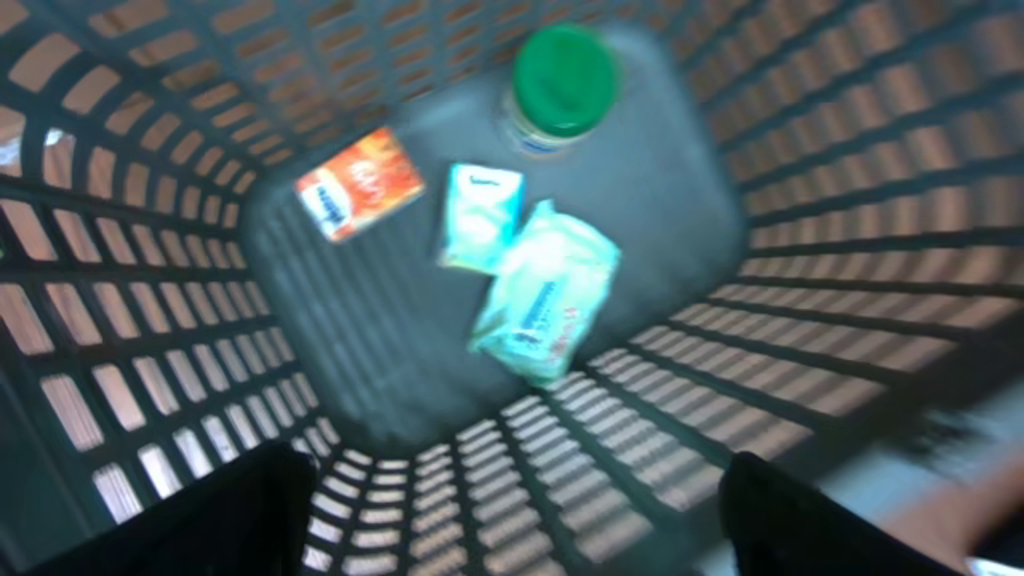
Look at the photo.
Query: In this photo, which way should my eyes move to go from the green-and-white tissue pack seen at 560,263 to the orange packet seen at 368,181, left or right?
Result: left
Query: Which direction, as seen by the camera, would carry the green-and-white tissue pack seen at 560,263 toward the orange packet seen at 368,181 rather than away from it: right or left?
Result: left
